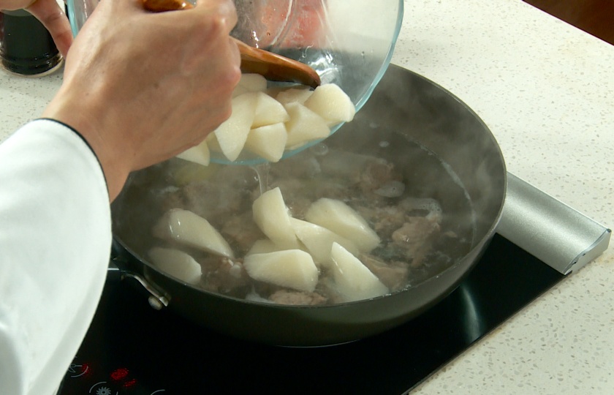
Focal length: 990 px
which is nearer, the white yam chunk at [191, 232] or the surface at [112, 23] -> The surface at [112, 23].
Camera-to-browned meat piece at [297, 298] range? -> Around 68.8 centimetres.
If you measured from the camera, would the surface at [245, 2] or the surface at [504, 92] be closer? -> The surface at [245, 2].
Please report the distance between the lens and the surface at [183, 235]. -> Around 73.2 centimetres.
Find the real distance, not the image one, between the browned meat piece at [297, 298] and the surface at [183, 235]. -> Around 10.4 centimetres.
